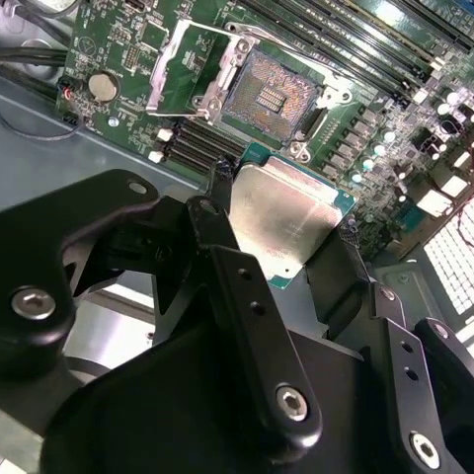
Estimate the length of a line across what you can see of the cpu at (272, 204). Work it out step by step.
Physical size ≈ 4.1 cm
Edges: (237, 175), (319, 245)
Apparent size = √((319 − 237)² + (245 − 175)²) = 108 px
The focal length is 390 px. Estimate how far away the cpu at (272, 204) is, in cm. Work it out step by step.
Distance from the camera = focal length × physical size / apparent size = 390 × 4.1 / 108 = 14.8 cm
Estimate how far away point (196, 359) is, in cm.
7.4
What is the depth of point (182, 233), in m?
0.108
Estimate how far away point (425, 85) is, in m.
0.271
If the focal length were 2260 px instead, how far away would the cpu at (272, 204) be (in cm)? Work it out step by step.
Distance from the camera = focal length × physical size / apparent size = 2260 × 4.1 / 108 = 85.8 cm
